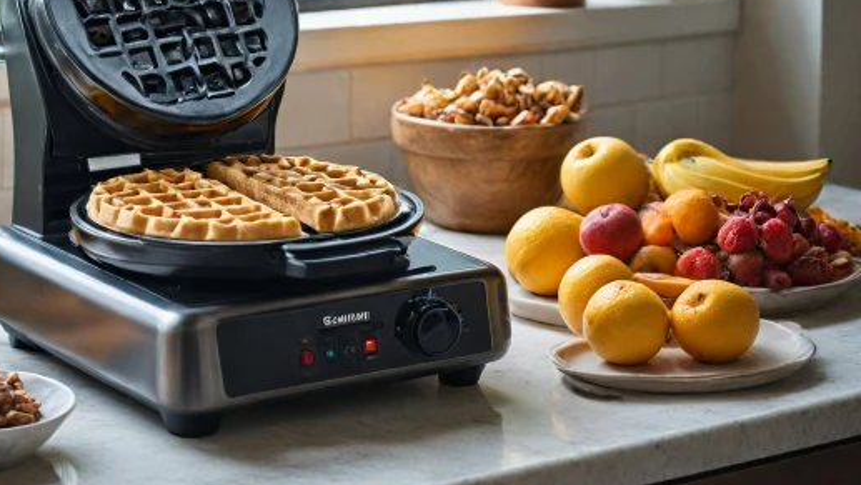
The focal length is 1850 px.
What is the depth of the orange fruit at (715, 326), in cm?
186.7
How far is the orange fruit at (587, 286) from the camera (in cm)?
197.7
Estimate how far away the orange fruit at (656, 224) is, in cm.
217.0
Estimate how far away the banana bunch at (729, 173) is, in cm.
235.5
